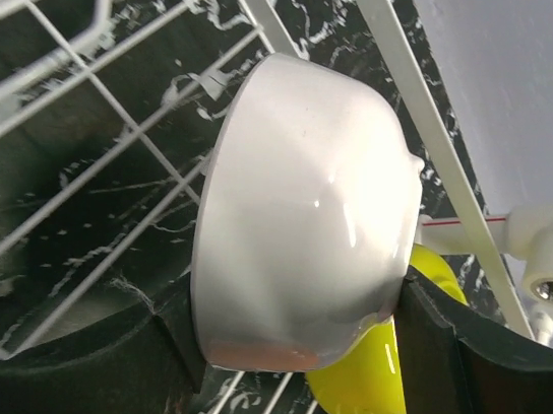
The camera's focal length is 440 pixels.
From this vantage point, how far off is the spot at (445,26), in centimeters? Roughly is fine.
43 centimeters.
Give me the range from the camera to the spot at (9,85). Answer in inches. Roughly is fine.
7 inches.
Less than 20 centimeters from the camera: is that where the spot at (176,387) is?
Yes.
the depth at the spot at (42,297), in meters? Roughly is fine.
0.19 meters.
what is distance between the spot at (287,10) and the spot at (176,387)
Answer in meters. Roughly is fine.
0.26 meters.
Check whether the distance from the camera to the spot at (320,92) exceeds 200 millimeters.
No.
